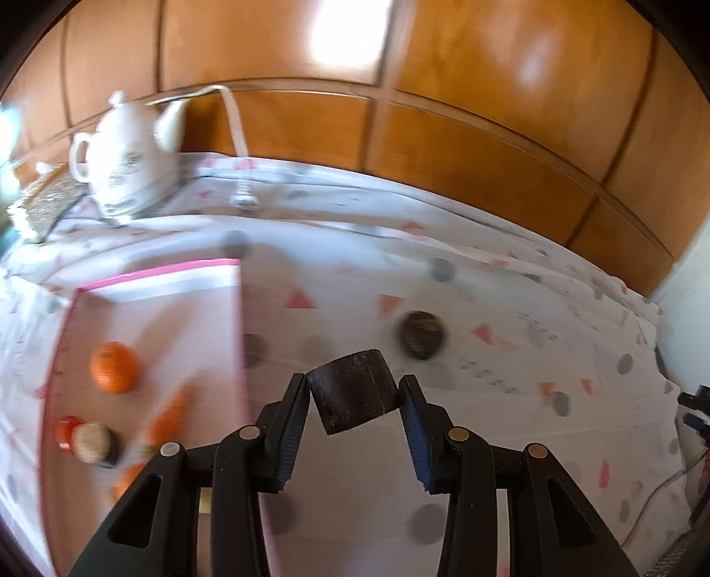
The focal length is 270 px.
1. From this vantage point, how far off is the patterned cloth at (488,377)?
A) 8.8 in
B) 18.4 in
A)
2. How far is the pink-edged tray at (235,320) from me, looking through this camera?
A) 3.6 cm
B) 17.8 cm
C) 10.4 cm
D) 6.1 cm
B)
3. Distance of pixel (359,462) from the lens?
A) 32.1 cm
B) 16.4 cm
B)
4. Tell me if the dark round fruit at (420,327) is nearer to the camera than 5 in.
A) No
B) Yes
A)
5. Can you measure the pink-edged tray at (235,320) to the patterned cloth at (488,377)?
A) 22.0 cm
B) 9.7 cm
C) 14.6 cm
A)
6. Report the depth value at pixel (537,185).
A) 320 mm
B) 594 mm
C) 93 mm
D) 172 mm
A)
